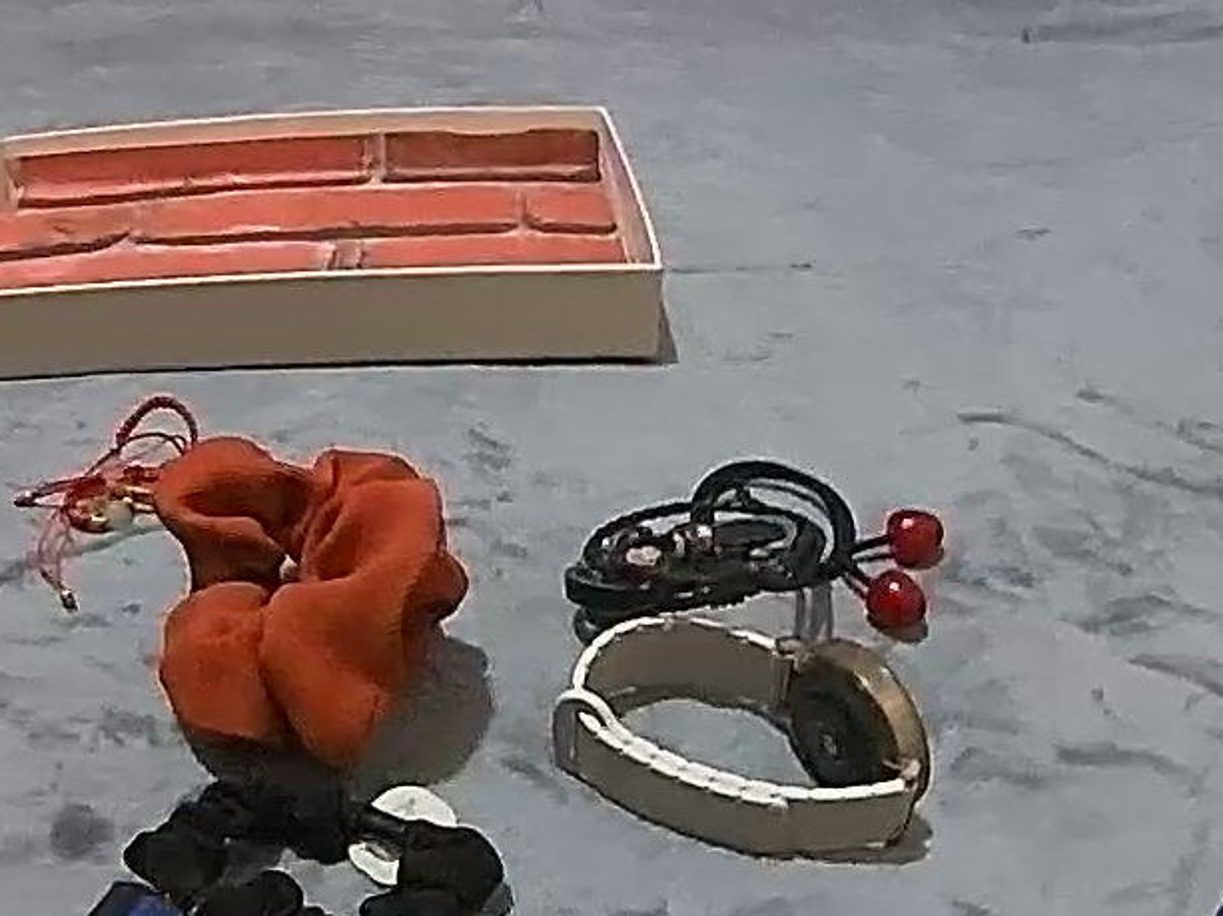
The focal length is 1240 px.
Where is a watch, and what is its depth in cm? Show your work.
Location: (838, 695)
Edge pixels: (558, 706), (927, 769)
Apparent size = sqrt((927 - 558)^2 + (769 - 706)^2) = 374 px
Real size ≈ 8.1 cm
Distance from the camera = focal length * real size / apparent size = 1240 * 8.1 / 374 = 26.9 cm
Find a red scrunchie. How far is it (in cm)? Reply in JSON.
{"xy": [328, 579], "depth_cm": 25.0}
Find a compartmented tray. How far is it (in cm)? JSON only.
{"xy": [415, 228], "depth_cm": 53.8}
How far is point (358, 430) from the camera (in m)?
0.383
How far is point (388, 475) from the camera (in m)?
0.308
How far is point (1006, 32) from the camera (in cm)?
96.3
